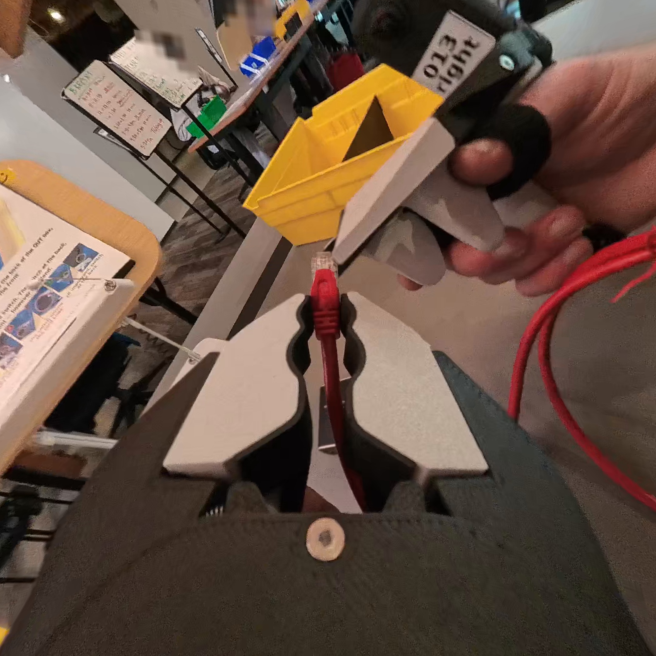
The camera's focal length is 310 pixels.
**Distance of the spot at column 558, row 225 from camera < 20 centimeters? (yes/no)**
yes

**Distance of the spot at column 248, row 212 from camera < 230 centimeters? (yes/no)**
no

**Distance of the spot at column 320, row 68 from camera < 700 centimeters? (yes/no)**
yes

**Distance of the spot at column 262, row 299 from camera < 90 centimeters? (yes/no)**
yes

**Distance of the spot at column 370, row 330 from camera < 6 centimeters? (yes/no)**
no

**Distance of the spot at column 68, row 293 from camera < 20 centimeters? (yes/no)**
no

